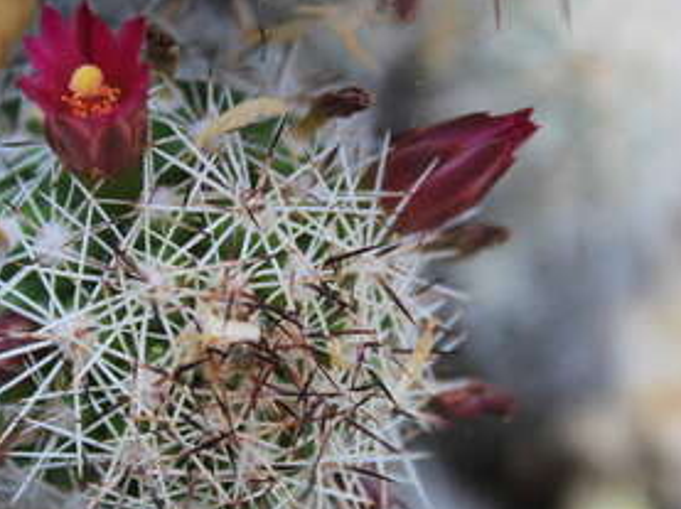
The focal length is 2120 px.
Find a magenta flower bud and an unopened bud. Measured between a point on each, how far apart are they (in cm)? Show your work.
Magenta flower bud: pixel (92, 92), depth ~ 17.6 cm
Unopened bud: pixel (473, 402), depth ~ 19.1 cm
Difference in the image plane ~ 4.3 cm
Depth difference = 19.1 - 17.6 = 1.5 cm
Distance = sqrt(difference in the image plane**2 + depth difference**2) = sqrt(4.3**2 + 1.5**2) = 4.6 cm
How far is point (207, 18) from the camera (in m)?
0.197
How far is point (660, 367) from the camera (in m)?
0.293
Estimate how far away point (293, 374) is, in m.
0.172
